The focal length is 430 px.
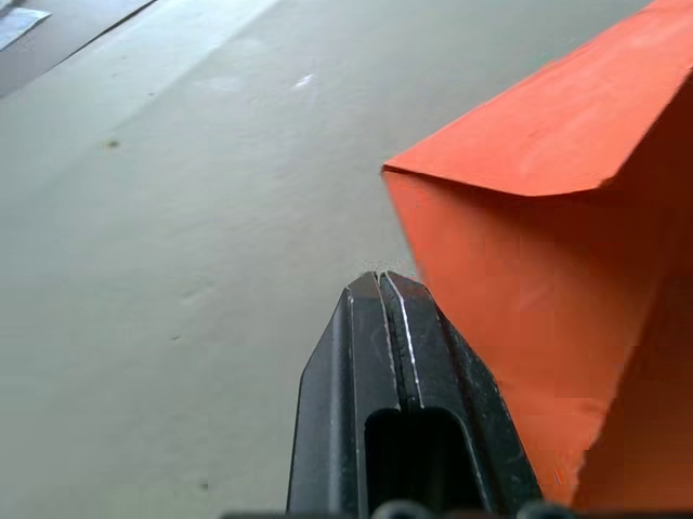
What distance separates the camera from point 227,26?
0.181 m

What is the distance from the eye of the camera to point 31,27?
0.625ft

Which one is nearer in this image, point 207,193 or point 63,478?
point 63,478

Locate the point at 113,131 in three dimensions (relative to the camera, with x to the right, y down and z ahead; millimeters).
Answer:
(-80, -43, 147)

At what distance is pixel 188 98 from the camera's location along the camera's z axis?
0.506 feet

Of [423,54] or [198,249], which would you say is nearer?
[198,249]

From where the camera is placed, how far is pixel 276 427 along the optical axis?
0.288ft

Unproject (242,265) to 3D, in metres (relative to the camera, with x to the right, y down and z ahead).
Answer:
(-0.027, 0.002, 0.112)

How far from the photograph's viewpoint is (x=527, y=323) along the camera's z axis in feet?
0.310

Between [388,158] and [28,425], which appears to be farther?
[388,158]

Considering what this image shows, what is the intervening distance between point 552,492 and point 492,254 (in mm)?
52

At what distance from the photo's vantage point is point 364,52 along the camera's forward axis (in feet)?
0.535

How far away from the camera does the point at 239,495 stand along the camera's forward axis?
0.081 m

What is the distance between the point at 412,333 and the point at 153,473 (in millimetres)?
60

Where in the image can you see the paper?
(540, 269)

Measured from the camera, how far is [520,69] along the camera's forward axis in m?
0.148

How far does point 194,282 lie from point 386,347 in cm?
6.3

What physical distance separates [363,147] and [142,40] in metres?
0.117
